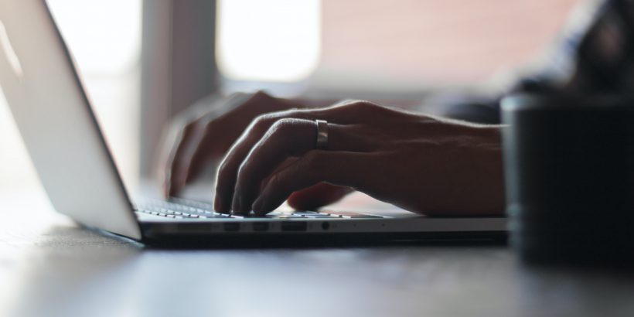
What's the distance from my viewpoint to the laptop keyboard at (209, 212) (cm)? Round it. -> 51
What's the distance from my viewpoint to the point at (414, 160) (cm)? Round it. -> 49
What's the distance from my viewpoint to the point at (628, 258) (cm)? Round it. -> 37
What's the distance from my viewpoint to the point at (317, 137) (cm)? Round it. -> 49
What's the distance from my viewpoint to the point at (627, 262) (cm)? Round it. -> 37
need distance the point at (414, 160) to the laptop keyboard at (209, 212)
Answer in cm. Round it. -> 11
